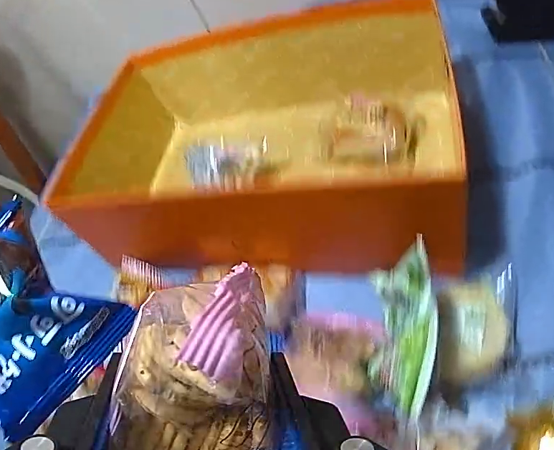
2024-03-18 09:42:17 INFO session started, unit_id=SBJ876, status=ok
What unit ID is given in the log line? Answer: The unit ID is SBJ876.
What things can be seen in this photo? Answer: There is an open orange box with a yellow inside, several wrapped snacks, a blue packet, a green packet, a blue cloth and part of a gripper.
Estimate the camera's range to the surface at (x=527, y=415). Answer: Around 218mm.
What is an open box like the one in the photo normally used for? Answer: It is normally used for holding or storing things.
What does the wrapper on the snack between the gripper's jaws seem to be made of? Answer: It seems to be made of clear plastic with some pink on it.
